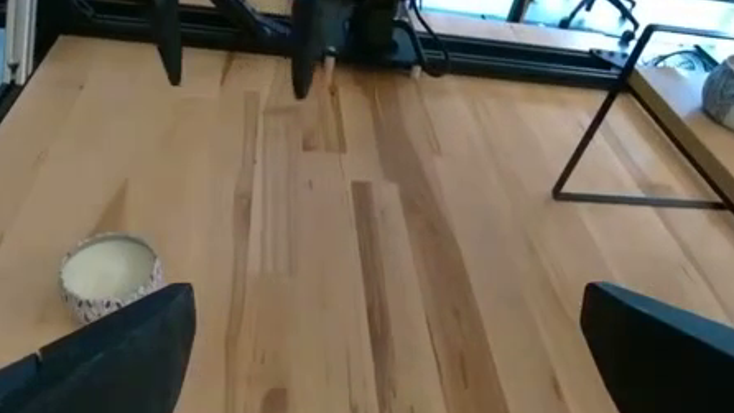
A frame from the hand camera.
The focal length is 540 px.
Point (x=611, y=270) is how far from the camera? (in m)
0.469
Is the camera more than 0.1 m away from point (x=107, y=408)? Yes or no?
no
Work out how far point (x=267, y=410) is from the camera's viewpoint. (in m)
0.322
Could you figure out which of point (x=553, y=99) and point (x=515, y=216) is farther away?
point (x=553, y=99)
depth from camera for point (x=514, y=334)
(in m)
0.400
If I'm looking through this camera, how far away is point (x=451, y=366)? (in m)
0.369
